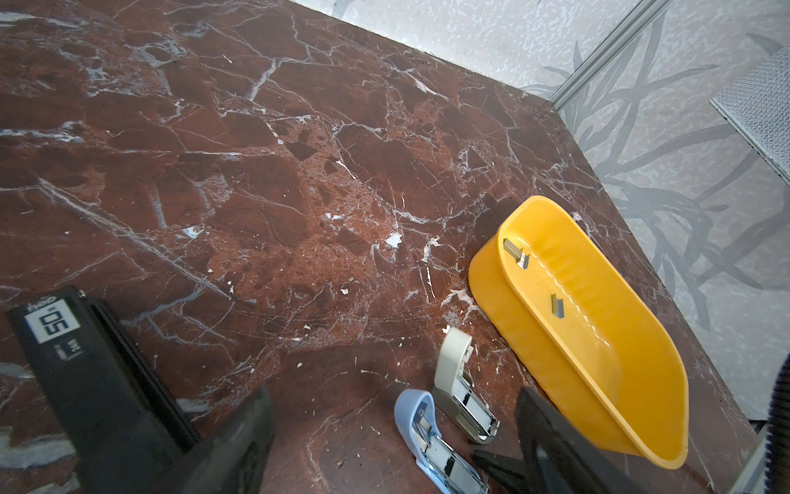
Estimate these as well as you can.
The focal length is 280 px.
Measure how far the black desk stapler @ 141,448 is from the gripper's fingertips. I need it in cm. 11.0 cm away.
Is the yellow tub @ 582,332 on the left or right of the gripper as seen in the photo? Right, I think.
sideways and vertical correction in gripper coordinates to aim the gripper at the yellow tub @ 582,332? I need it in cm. To line the gripper up with the yellow tub @ 582,332 in its own frame, it should move 24.2 cm right and 16.0 cm down.
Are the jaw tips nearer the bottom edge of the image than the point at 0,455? No.
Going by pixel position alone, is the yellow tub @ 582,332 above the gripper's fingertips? Yes.
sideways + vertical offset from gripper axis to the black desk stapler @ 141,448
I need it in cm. Move the gripper 10.4 cm left and 3.4 cm down.
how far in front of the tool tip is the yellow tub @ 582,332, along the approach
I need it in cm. 20.3 cm along the approach axis.
